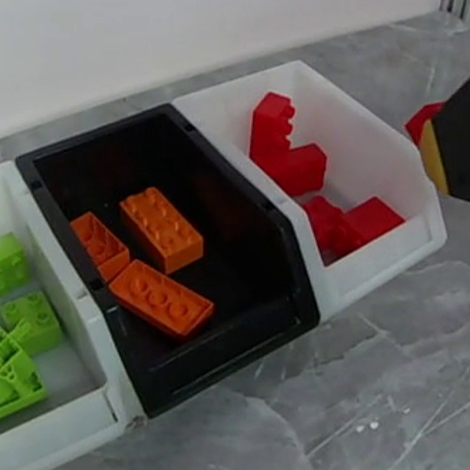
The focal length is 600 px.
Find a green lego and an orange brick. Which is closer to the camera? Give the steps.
Green lego: pixel (29, 310), depth ≈ 35.1 cm
Orange brick: pixel (166, 237), depth ≈ 40.0 cm
Depths: 35.1 < 40.0
Closer to the camera: green lego
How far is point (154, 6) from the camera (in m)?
0.56
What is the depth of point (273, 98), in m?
0.46
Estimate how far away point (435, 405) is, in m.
0.34
